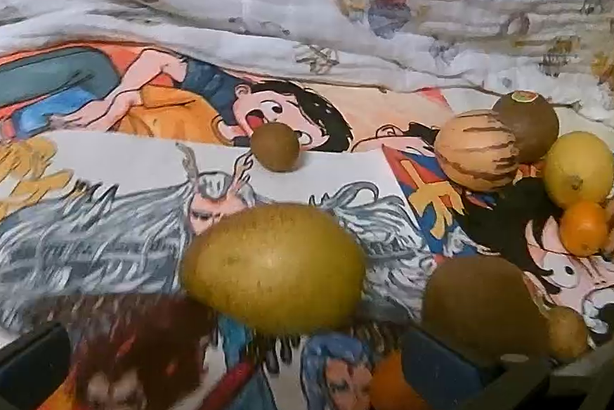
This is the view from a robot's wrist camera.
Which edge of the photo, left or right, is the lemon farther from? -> left
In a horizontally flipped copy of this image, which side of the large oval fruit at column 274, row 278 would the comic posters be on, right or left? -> right
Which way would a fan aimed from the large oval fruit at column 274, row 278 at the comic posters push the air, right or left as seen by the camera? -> left
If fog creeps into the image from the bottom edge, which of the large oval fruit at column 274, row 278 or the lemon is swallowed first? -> the large oval fruit
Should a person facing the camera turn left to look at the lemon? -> yes
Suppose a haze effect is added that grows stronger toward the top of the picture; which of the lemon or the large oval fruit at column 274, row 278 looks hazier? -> the lemon
